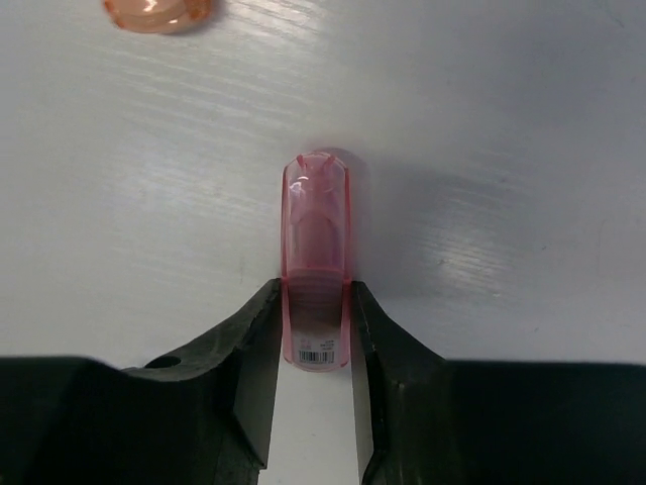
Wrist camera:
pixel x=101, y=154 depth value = 134mm
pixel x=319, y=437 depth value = 195mm
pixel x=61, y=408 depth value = 33mm
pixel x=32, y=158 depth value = 136mm
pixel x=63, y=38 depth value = 117mm
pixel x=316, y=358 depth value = 148mm
